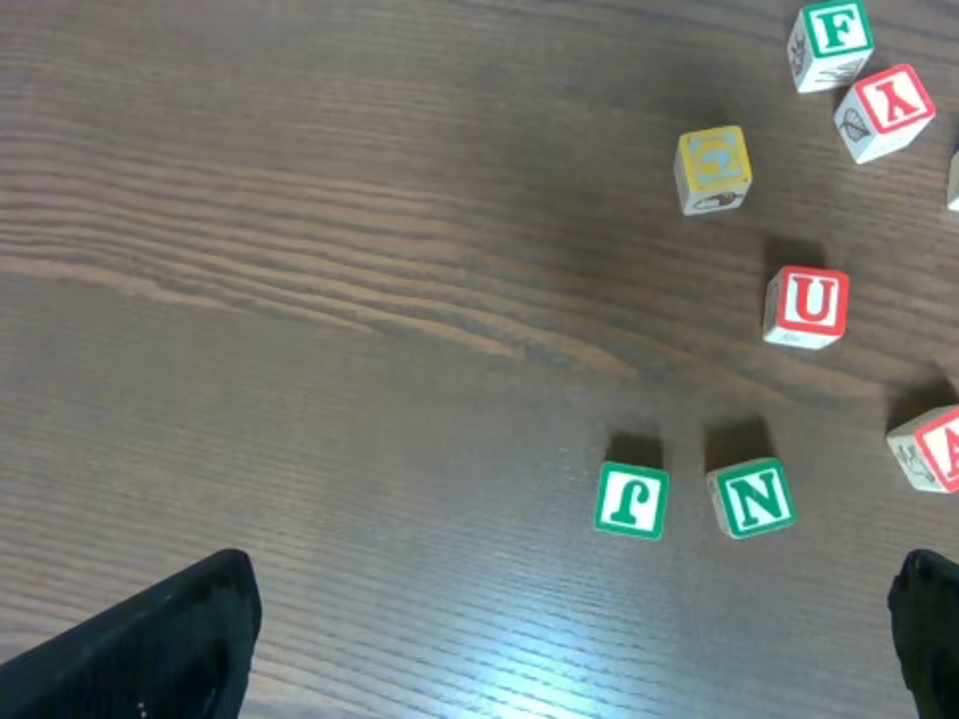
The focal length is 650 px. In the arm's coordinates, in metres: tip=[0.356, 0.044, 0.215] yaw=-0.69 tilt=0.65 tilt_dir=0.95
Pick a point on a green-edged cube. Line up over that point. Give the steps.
Green-edged cube: at (632, 486)
Going straight down, the gripper lands at: (587, 518)
Error right in the image: about 0.020 m
Error up in the image: about 0.015 m
Image right, in the arm's axes = (cos(yaw), sin(yaw)) = (cos(-0.69), sin(-0.69)) = (0.771, -0.637)
Image up, in the arm's axes = (-sin(yaw), cos(yaw)) = (0.637, 0.771)
Move = error right * image right + error up * image up = 0.020 * (0.771, -0.637) + 0.015 * (0.637, 0.771) = (0.025, -0.001) m
New position = tip + move = (0.356, 0.044) + (0.025, -0.001) = (0.381, 0.043) m
Distance to move = sqrt(0.025^2 + (-0.001)^2) = 0.025 m
Lined up already (within 0.02 m)? 0.025 >= 0.02, so no
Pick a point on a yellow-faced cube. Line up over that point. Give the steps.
Yellow-faced cube: at (712, 158)
Going straight down, the gripper lands at: (587, 518)
Error right in the image: about 0.060 m
Error up in the image: about 0.170 m
Image right, in the arm's axes = (cos(yaw), sin(yaw)) = (cos(-0.69), sin(-0.69)) = (0.771, -0.637)
Image up, in the arm's axes = (-sin(yaw), cos(yaw)) = (0.637, 0.771)
Move = error right * image right + error up * image up = 0.060 * (0.771, -0.637) + 0.170 * (0.637, 0.771) = (0.155, 0.093) m
New position = tip + move = (0.356, 0.044) + (0.155, 0.093) = (0.511, 0.137) m
Distance to move = sqrt(0.155^2 + 0.093^2) = 0.181 m
Lined up already (within 0.02 m)? 0.181 >= 0.02, so no
